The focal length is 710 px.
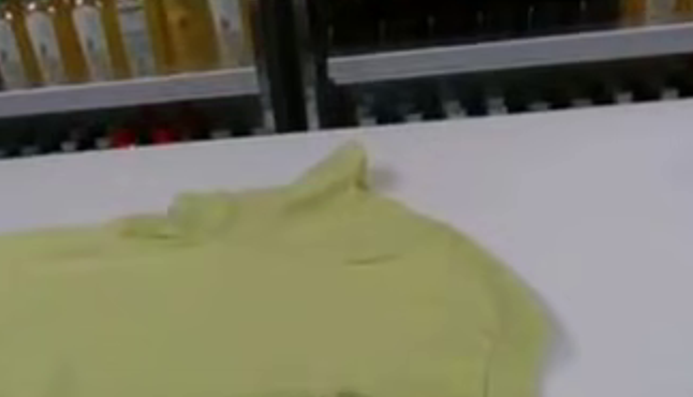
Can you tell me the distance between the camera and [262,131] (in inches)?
50.04

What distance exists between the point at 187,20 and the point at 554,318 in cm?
88.3

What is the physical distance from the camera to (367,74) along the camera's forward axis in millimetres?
1081

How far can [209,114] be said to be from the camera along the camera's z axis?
1318 mm

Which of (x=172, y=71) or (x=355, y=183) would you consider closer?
(x=355, y=183)

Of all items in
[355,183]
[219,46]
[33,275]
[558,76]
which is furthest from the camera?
[558,76]

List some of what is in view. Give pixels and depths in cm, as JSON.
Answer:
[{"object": "cloth", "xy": [50, 348], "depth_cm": 36.0}]

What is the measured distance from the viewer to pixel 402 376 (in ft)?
1.032

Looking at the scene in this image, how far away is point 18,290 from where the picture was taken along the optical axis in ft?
1.362

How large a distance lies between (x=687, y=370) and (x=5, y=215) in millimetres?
461

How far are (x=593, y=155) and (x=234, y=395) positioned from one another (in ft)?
1.074

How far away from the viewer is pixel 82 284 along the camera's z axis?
414 mm

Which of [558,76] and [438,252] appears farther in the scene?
[558,76]

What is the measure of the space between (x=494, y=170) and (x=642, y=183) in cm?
9.6

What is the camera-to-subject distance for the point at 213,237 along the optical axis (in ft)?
1.475

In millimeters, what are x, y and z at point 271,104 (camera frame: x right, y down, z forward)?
(-107, -131, 1024)

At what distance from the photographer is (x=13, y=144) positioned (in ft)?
4.484

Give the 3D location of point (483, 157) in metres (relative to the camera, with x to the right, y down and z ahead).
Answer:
(0.100, -0.028, 0.533)
